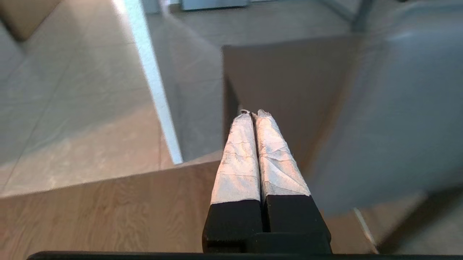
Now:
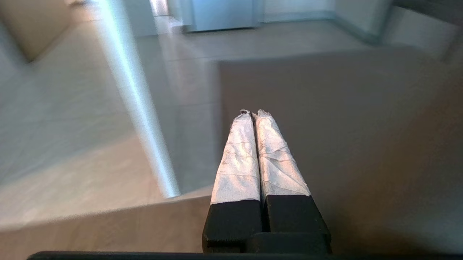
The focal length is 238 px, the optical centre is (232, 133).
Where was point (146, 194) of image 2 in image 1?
[156, 162]
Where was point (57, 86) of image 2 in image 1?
[57, 65]
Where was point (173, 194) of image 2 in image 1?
[180, 161]
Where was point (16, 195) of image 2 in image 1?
[37, 165]
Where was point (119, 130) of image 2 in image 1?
[124, 106]
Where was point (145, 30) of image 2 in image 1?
[155, 13]
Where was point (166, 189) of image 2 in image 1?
[174, 157]
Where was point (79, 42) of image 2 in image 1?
[71, 20]
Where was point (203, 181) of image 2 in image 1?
[205, 150]
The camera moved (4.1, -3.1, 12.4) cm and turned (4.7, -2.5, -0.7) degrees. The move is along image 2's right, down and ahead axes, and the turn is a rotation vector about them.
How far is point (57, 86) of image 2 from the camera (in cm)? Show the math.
Same point in image 1: (57, 65)
Lens distortion: small
Corrected for the turn = (57, 65) rotated by (-4.7, 2.5, 0.7) degrees = (76, 85)
Parallax in x = 76 - 57 = 19 px
Pixels from centre = 76 - 232 = -156 px
Depth = (focal length * move right - pixels from centre * move ahead) / parallax = (238 * 4.1 - (-156) * 12.4) / 19 = (975.8 - (-1934.4)) / 19 = 2910.2 / 19 = 153.2 cm
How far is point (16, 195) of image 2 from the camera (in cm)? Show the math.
Same point in image 1: (37, 165)
Lens distortion: small
Corrected for the turn = (37, 165) rotated by (-4.7, 2.5, 0.7) degrees = (51, 181)
Parallax in x = 51 - 16 = 35 px
Pixels from centre = 51 - 232 = -181 px
Depth = (focal length * move right - pixels from centre * move ahead) / parallax = (238 * 4.1 - (-181) * 12.4) / 35 = (975.8 - (-2244.4)) / 35 = 3220.2 / 35 = 92.0 cm
